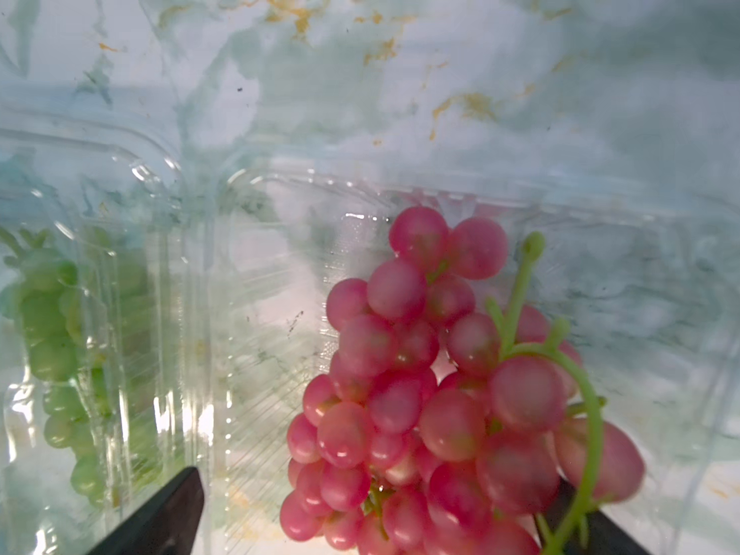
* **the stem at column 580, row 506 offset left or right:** right by 2 in
